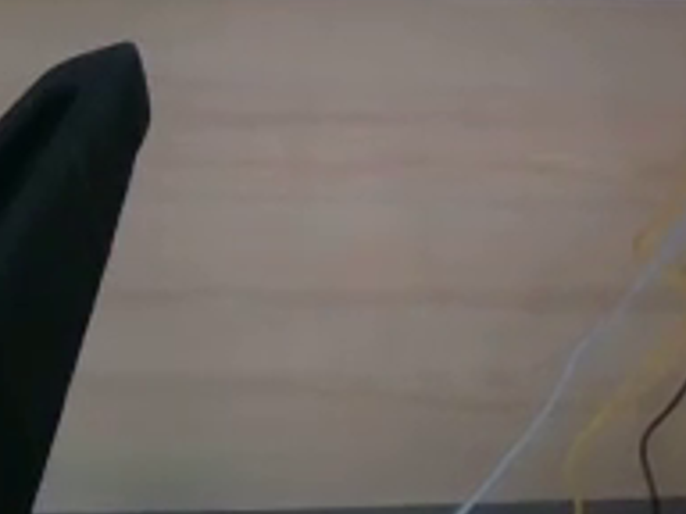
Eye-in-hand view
What distance is the point at (298, 58) from the camera at (cm)? Roughly is fine. Return JSON.
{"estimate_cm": 88}
between the point at (180, 83) and the point at (394, 462) which is further from camera
Return JSON.
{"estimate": "point at (394, 462)"}
What's the range from the camera to the point at (151, 312) (cm)? Roughly is fine. Return JSON.
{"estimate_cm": 110}
What's the camera depth reading for the point at (341, 330) (cm)? Roughly is fine. Return JSON.
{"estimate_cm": 110}
depth from camera for the point at (673, 30)
In cm, please. Roughly is fine. Return JSON.
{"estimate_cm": 84}
In this picture, how far from the camera is the point at (5, 51) (cm)? Roughly is fine. Return JSON.
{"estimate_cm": 89}
